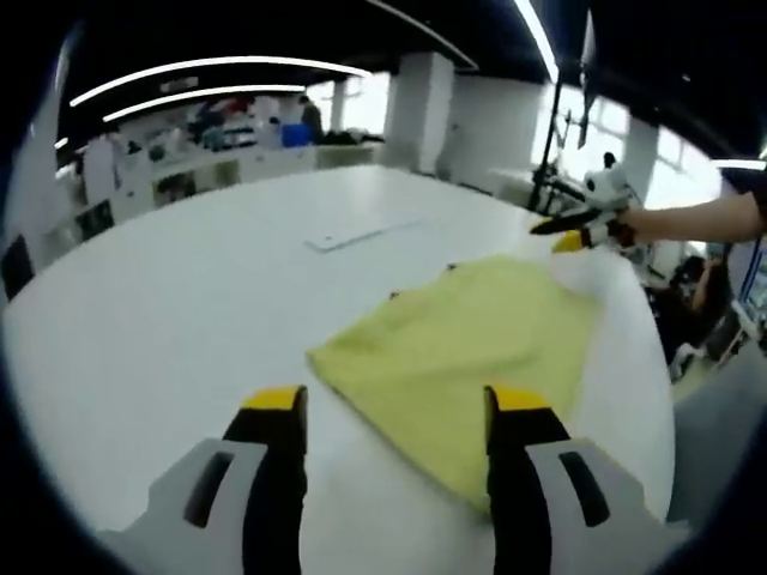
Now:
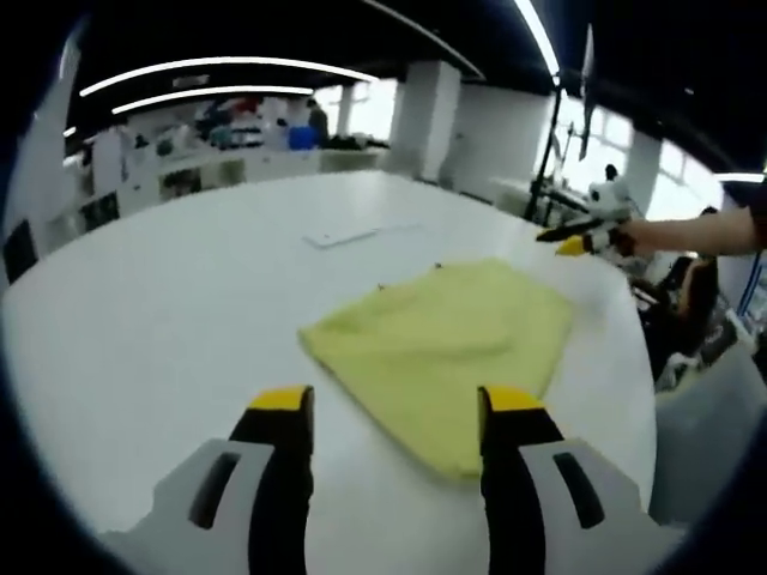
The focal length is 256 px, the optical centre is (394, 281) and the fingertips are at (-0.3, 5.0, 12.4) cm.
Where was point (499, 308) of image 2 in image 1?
[518, 313]
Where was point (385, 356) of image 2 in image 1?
[404, 377]
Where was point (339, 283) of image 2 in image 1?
[346, 291]
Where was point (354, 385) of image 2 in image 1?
[372, 413]
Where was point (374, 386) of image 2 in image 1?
[395, 413]
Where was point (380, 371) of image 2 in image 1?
[400, 395]
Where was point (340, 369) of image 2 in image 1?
[356, 395]
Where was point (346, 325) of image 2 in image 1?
[359, 342]
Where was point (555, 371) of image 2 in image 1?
[579, 383]
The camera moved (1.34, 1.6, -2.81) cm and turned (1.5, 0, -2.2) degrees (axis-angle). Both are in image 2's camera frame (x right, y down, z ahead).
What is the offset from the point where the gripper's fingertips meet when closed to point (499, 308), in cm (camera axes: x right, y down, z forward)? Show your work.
Same point in image 1: (518, 313)
Lens distortion: too large to triangulate
Depth ~ 32.4 cm
Right of the camera ~ 14.2 cm
Down from the camera ~ 3.7 cm
From the fingertips = (right, down, depth) - fingertips = (14.2, 3.7, 32.4) - (-0.3, 5.0, 12.4) = (14.5, -1.3, 20.0) cm
Between the fingers? no
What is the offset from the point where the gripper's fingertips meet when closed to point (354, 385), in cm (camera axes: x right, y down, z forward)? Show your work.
Same point in image 1: (372, 413)
Lens distortion: too large to triangulate
Depth ~ 19.2 cm
Right of the camera ~ -3.2 cm
Down from the camera ~ 8.4 cm
From the fingertips = (right, down, depth) - fingertips = (-3.2, 8.4, 19.2) - (-0.3, 5.0, 12.4) = (-2.9, 3.4, 6.8) cm
Between the fingers? no
